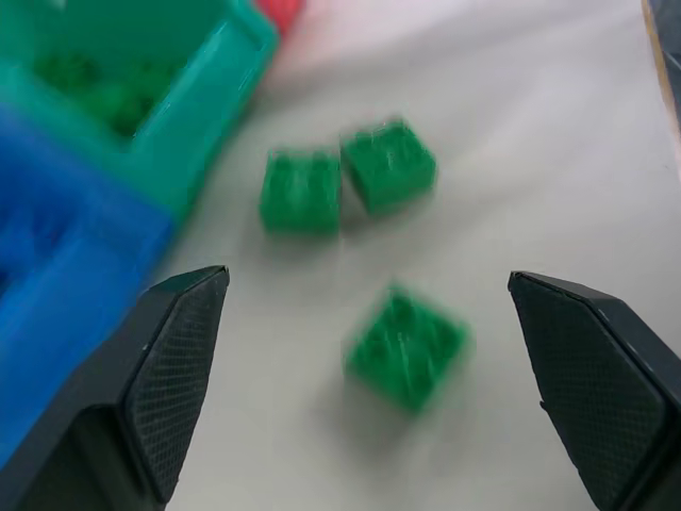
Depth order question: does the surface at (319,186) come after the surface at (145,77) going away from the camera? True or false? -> False.
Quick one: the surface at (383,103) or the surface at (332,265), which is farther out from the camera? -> The surface at (383,103) is further away.
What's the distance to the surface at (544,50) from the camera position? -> Somewhere near 21.9 cm.
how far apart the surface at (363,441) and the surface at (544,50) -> 21.4 cm
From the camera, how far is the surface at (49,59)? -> The camera is 23.2 cm from the surface at (49,59).
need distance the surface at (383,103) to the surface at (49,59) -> They're about 18.9 cm apart.
